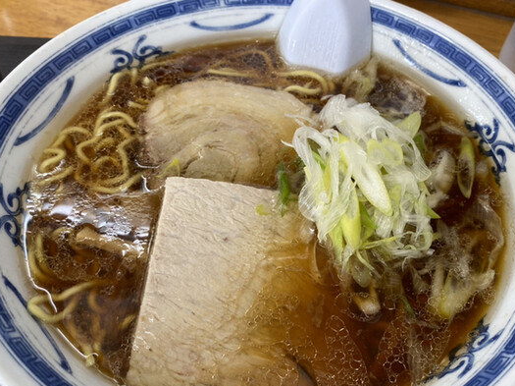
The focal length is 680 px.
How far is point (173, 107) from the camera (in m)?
0.248
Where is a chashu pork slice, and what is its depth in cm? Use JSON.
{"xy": [216, 296], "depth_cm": 20.6}
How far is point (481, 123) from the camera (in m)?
0.242
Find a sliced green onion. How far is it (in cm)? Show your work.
Location: (466, 167)
Edges: (466, 197), (467, 137)
Size in the image = √((467 - 466)² + (197 - 137)²) = 60 px
Physical size ≈ 2.1 cm
Depth = focal length · physical size / size in the image = 680 · 2.1 / 60 = 23.8 cm
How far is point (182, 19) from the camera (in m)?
0.260
